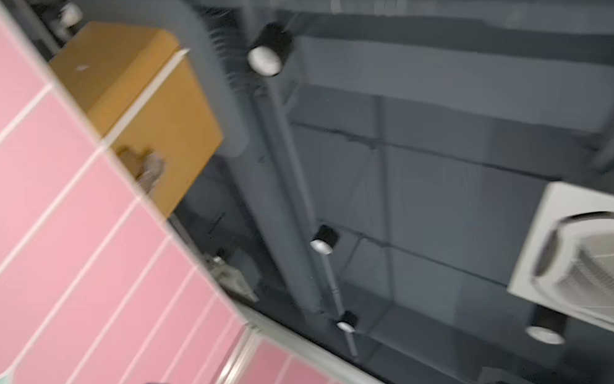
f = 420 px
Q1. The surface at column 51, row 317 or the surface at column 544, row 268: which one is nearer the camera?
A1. The surface at column 51, row 317.

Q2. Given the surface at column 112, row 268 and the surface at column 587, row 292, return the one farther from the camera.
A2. The surface at column 587, row 292.

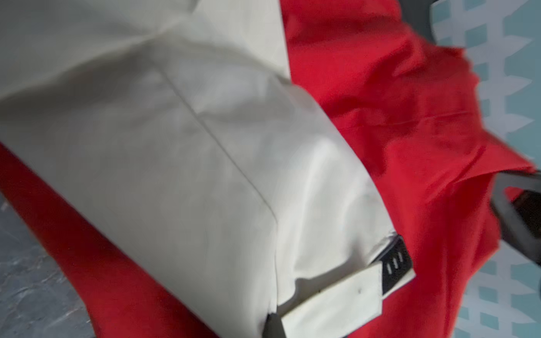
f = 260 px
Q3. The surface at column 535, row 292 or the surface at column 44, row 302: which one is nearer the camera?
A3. The surface at column 44, row 302.

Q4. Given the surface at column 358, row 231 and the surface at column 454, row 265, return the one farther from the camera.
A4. The surface at column 454, row 265.

